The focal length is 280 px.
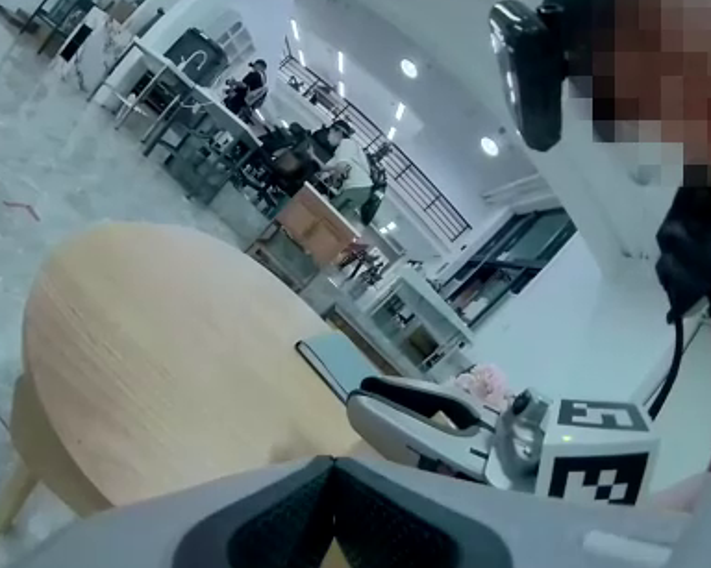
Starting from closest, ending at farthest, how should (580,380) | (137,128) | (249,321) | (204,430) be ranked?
(204,430), (249,321), (580,380), (137,128)

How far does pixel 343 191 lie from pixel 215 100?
4.615 ft

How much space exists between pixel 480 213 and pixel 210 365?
578.5 centimetres

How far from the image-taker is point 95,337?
0.403ft

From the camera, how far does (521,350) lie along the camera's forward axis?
3.06 meters

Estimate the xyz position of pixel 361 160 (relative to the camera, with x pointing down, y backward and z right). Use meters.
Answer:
(-1.236, -2.696, 0.074)

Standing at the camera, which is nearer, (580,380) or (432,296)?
(580,380)

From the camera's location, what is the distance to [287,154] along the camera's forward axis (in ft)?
9.46

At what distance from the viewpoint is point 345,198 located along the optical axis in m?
2.57

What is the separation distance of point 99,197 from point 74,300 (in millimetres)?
1435

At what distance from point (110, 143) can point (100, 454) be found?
8.549ft

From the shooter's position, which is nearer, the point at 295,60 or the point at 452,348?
the point at 452,348

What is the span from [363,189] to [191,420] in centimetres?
267.9

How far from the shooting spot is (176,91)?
2.30 metres

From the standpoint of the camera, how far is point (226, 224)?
2.46m

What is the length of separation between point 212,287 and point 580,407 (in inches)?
13.84

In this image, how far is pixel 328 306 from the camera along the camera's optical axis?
2.61 meters

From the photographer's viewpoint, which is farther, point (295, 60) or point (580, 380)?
point (295, 60)

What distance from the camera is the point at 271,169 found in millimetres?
2739

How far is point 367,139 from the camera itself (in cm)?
525.1

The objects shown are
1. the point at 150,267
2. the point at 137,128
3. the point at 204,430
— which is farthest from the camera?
the point at 137,128

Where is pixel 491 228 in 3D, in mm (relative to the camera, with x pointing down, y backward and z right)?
(-1086, -5073, 2578)

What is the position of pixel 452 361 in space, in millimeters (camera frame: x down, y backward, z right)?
(1022, -3554, 1318)
